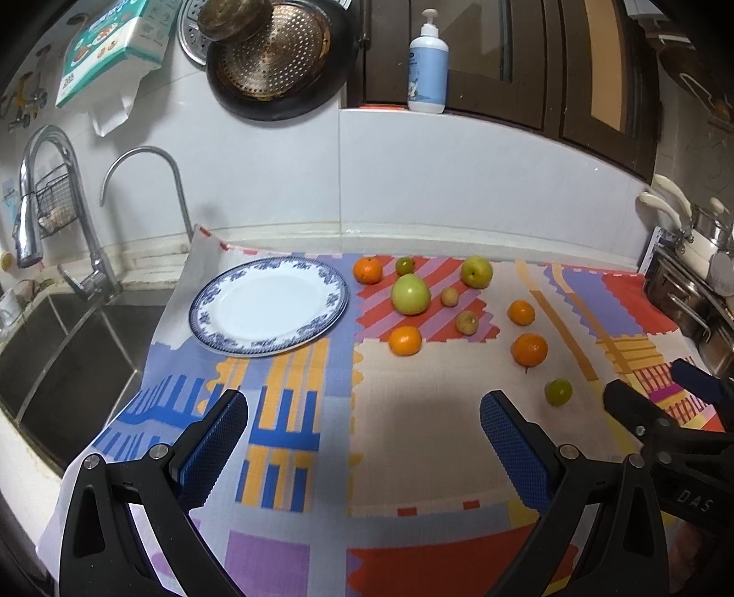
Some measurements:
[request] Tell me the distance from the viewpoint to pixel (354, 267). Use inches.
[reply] It's roughly 15.9 in from the lens.
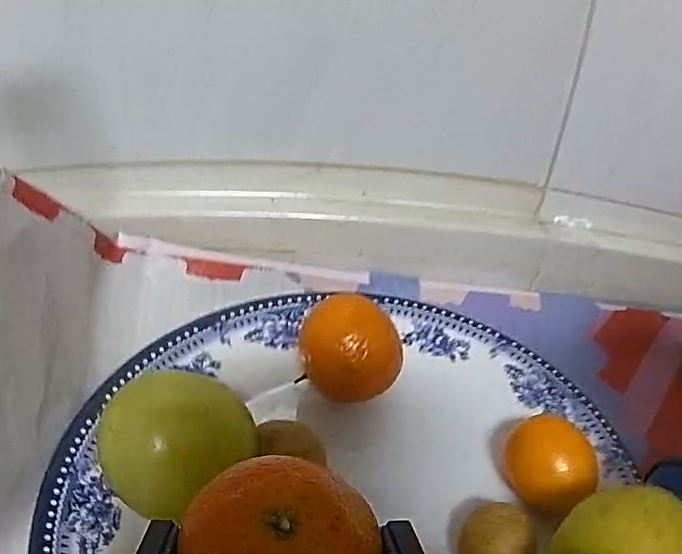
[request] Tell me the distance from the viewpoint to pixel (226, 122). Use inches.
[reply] It's roughly 9.4 in from the lens.
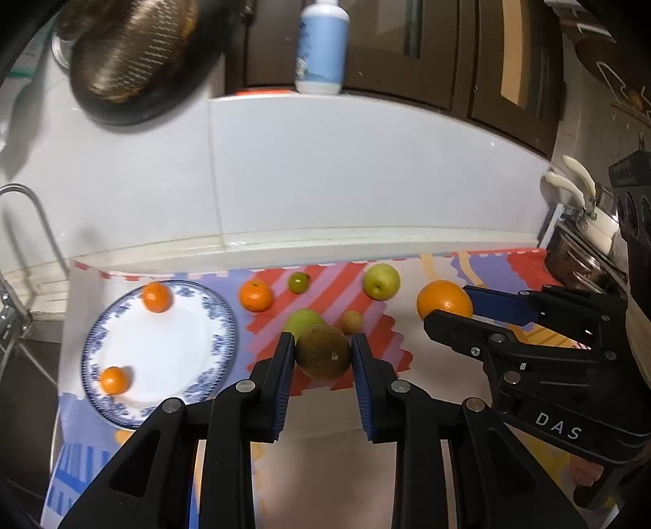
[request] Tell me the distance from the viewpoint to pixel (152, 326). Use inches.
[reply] It's roughly 10.4 in from the lens.
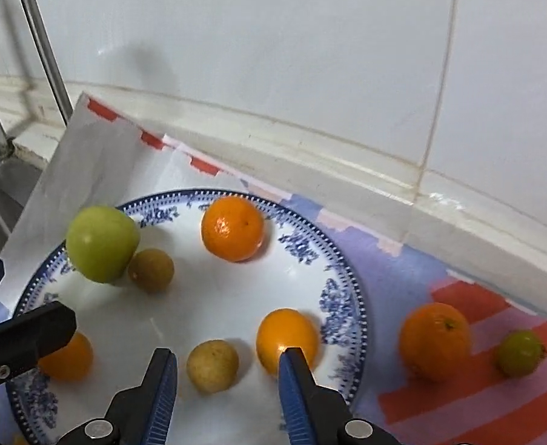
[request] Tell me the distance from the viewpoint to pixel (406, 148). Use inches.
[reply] It's roughly 8.7 in from the lens.
